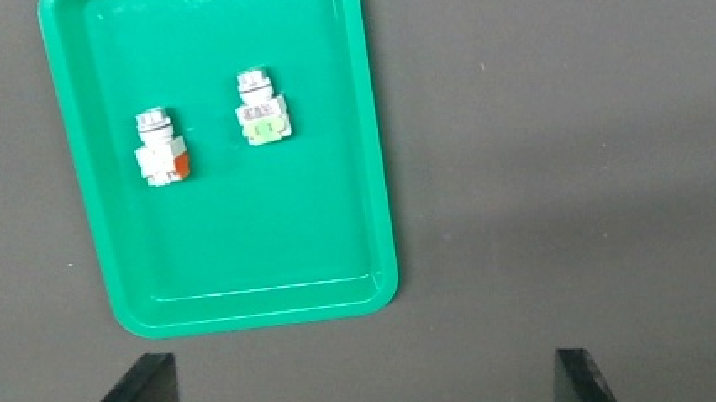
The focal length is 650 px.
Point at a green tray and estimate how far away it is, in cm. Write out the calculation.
Position in the image: (273, 234)
Endpoints: (75, 162), (376, 120)
Size in the image = sqrt((376 - 75)^2 + (162 - 120)^2) = 304 px
Actual size: about 26.5 cm
Depth = focal length * actual size / size in the image = 650 * 26.5 / 304 = 56.7 cm
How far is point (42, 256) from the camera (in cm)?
60.9
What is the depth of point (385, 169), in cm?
59.3
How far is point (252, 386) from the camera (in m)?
0.64
